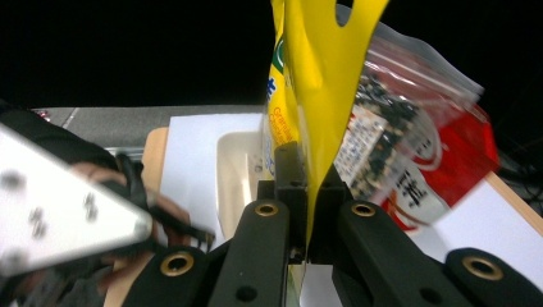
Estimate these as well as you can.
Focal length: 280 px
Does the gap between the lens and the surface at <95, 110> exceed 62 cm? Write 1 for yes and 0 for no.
1
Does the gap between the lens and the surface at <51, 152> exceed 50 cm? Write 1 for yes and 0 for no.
0
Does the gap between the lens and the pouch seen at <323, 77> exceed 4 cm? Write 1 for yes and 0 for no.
1
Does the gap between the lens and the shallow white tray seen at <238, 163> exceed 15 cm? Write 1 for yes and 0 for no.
1
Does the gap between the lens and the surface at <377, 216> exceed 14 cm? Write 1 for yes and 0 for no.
0
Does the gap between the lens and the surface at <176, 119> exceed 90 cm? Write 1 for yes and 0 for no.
0
